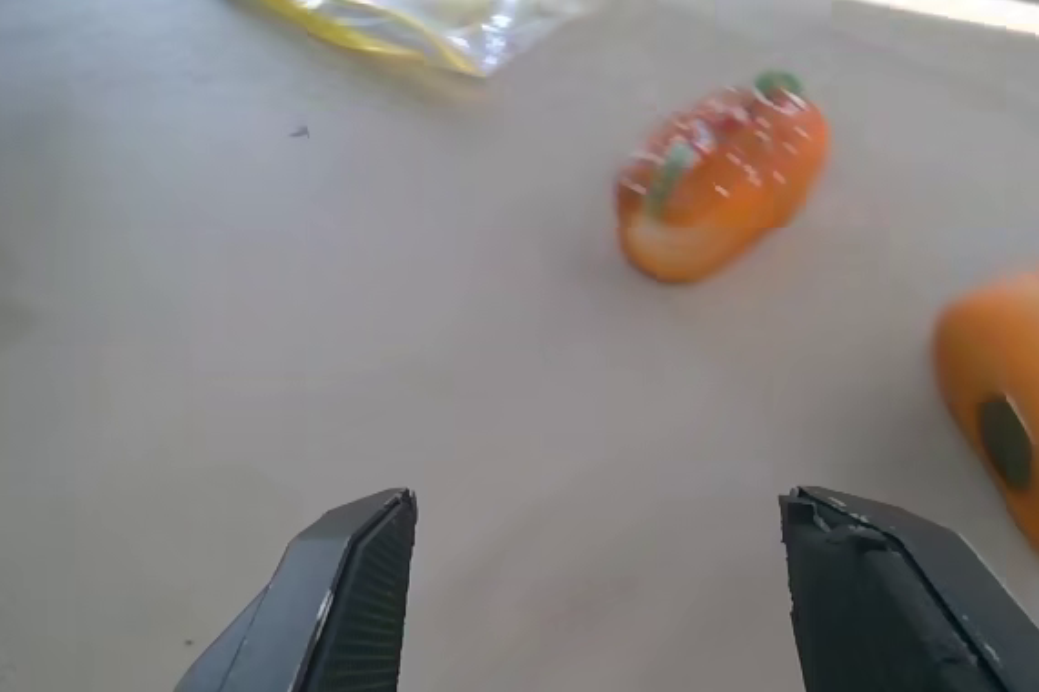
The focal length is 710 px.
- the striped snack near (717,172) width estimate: 0.043 m
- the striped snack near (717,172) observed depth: 0.196 m
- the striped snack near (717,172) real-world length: 0.073 m
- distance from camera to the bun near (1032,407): 0.154 m
